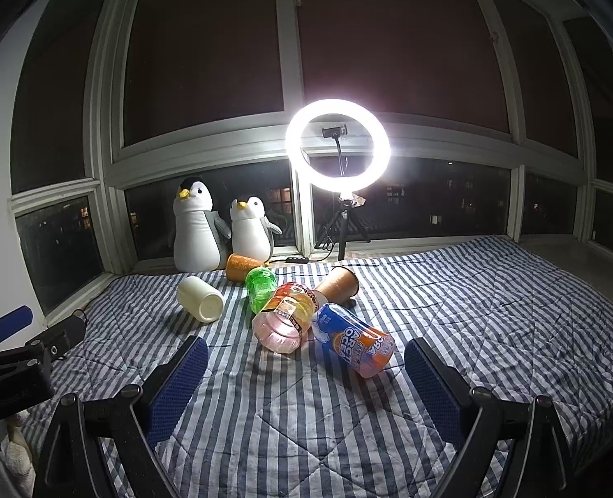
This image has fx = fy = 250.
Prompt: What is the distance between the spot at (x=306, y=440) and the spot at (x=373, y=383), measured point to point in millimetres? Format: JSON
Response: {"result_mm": 123}

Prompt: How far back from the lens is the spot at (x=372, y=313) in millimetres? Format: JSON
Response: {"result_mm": 473}

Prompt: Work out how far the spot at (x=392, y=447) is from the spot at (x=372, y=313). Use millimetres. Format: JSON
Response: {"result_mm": 286}

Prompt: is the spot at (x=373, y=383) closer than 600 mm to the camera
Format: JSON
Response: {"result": true}

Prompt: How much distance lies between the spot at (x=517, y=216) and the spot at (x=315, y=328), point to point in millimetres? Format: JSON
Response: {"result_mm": 1048}

